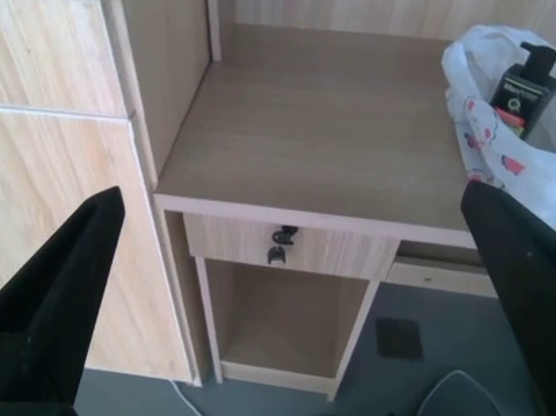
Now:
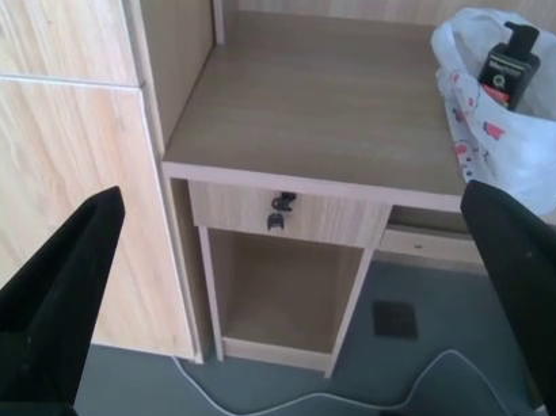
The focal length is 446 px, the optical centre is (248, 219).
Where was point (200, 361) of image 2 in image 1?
[198, 384]
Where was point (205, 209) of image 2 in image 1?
[201, 240]
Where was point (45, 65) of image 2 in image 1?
[26, 95]
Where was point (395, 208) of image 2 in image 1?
[403, 242]
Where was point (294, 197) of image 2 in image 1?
[296, 230]
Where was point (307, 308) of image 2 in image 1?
[308, 329]
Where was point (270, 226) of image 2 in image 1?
[271, 260]
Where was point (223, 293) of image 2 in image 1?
[221, 317]
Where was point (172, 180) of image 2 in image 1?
[166, 213]
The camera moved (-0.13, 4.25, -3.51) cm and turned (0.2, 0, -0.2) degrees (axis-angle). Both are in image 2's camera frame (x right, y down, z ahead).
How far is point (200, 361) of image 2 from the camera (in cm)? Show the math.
Same point in image 1: (198, 384)
Lens distortion: small
Corrected for the turn = (198, 384) rotated by (-0.2, 0, 0.2) degrees = (197, 386)
Shift in y = 386 − 361 = 25 px
Pixels from centre = 386 − 219 = 167 px
Depth = (focal length × move down − pixels from centre × move ahead) ÷ shift = (446 × 4.25 − 167 × (-3.51)) ÷ 25 = (1895.5 − (-586.17)) ÷ 25 = 2481.67 ÷ 25 = 99.3 cm
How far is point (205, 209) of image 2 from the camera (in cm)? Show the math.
Same point in image 1: (201, 240)
Lens distortion: small
Corrected for the turn = (201, 240) rotated by (-0.2, 0, 0.2) degrees = (201, 241)
Shift in y = 241 − 209 = 32 px
Pixels from centre = 241 − 219 = 22 px
Depth = (focal length × move down − pixels from centre × move ahead) ÷ shift = (446 × 4.25 − 22 × (-3.51)) ÷ 32 = (1895.5 − (-77.22)) ÷ 32 = 1972.72 ÷ 32 = 61.6 cm
